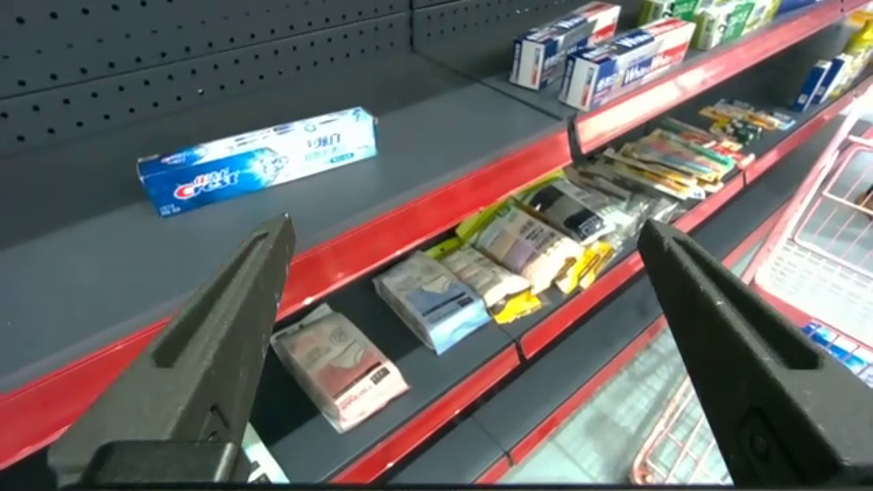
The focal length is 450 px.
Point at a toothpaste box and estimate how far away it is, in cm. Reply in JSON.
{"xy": [228, 168], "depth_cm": 39.4}
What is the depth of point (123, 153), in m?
0.47
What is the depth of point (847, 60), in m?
1.40
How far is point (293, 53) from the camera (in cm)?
59.6
